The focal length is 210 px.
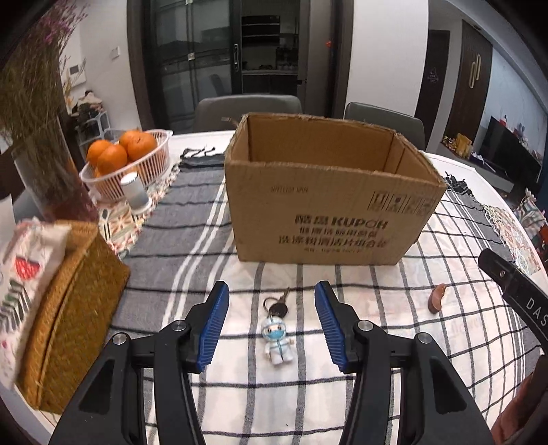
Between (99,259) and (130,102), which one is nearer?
(99,259)

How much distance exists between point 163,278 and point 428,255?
1.350 feet

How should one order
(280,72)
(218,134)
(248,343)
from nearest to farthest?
(248,343) → (218,134) → (280,72)

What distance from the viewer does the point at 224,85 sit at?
1.226 m

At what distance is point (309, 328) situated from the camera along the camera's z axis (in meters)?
0.215

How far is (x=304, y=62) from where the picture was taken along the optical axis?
3.857 ft

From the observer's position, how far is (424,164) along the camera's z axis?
197 millimetres

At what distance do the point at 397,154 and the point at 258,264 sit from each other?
26.1cm

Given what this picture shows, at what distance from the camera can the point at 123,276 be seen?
0.772 ft

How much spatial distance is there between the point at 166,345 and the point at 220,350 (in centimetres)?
15.9

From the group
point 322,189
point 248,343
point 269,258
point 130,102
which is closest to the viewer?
point 322,189

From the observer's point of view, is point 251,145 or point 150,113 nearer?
point 251,145

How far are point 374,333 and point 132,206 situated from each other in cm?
41.2

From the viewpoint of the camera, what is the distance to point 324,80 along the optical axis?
124.9 cm

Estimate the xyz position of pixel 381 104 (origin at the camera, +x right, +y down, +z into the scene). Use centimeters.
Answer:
(78.5, -91.6, 115.0)

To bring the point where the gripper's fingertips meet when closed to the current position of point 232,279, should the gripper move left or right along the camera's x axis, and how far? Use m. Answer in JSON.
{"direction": "left", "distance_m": 0.049}

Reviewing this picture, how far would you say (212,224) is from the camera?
1.062 ft

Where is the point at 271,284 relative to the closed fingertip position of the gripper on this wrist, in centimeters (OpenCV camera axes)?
(0.0, 2.9, 12.4)

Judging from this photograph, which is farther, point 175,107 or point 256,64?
point 256,64

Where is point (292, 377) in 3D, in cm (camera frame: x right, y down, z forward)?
(2.1, 14.7, 17.7)

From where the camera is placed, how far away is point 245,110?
0.602 meters

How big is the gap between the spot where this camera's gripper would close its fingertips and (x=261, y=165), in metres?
0.097

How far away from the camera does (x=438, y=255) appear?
10.98 inches

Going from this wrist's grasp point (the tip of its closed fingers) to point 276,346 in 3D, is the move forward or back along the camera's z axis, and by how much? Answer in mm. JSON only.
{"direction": "forward", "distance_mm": 56}

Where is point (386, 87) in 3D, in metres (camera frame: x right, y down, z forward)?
(0.802, -1.012, 1.046)

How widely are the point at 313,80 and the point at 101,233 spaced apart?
162.9 centimetres

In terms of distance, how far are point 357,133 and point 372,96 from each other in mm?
1306
